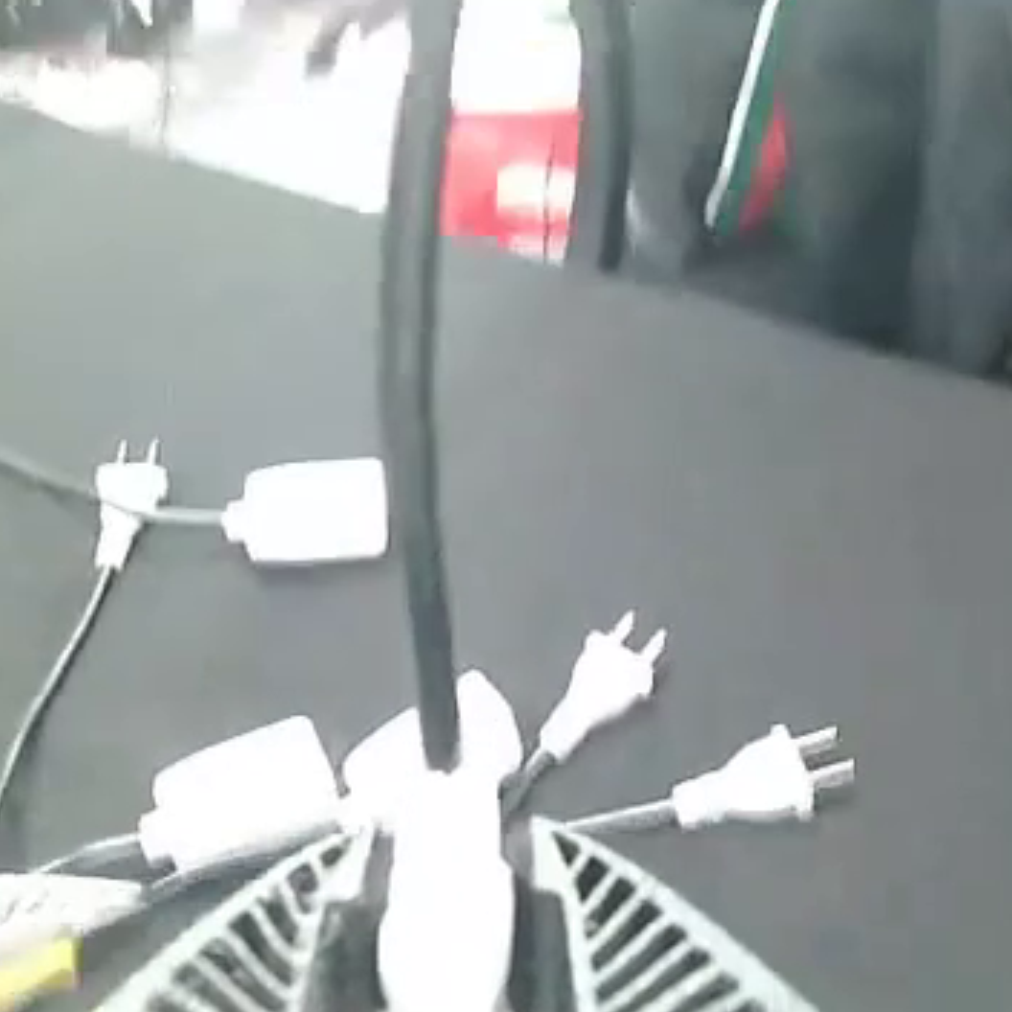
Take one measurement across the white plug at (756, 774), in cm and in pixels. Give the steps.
Physical span ≈ 4.9 cm
Endpoints: (683, 782), (851, 766)
Span in the image = √((851 - 683)² + (782 - 766)²) = 169 px
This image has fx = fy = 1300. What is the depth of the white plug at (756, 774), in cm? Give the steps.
Distance from the camera = focal length × physical span / span in the image = 1300 × 4.9 / 169 = 37.7 cm
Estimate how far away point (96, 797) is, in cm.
39.3
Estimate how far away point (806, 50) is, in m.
0.518
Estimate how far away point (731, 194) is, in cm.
57.8
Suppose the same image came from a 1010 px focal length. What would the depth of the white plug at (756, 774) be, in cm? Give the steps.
Distance from the camera = focal length × physical span / span in the image = 1010 × 4.9 / 169 = 29.3 cm
